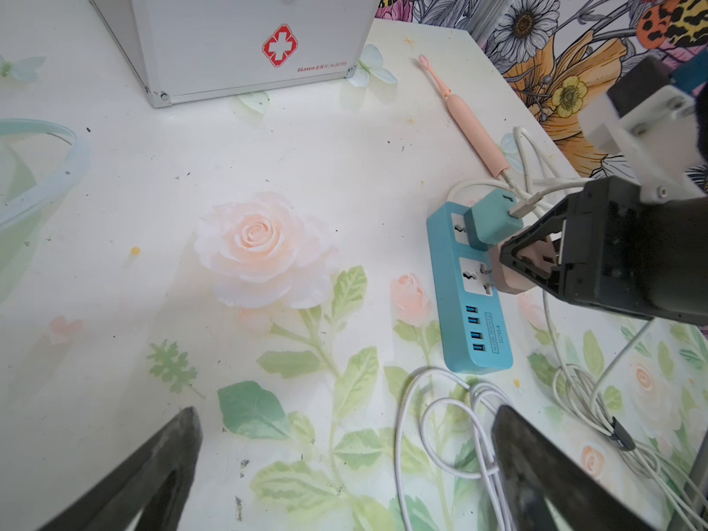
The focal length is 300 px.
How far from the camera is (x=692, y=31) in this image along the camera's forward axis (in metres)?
0.428

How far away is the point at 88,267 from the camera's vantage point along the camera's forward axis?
0.204 meters

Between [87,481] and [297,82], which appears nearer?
[87,481]

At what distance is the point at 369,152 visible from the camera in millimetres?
356

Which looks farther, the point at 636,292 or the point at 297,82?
the point at 297,82

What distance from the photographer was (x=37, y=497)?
0.156 meters

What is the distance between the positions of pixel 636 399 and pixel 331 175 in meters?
0.426

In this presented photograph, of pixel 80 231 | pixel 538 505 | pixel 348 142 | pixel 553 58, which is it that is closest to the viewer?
pixel 538 505

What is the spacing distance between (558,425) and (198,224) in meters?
0.377

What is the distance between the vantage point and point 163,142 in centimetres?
26.2

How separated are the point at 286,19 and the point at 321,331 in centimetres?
27.5

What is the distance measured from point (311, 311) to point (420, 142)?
0.277 m

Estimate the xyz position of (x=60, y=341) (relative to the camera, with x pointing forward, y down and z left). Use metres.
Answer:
(0.184, 0.044, 0.182)

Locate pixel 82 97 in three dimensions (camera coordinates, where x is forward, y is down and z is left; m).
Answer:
(0.251, -0.136, 0.236)

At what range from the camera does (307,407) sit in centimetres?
22.0

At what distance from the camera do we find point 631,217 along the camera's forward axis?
169 millimetres

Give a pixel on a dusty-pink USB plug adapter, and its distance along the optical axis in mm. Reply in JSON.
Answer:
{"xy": [516, 280], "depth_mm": 264}

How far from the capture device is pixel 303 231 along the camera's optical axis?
279 mm
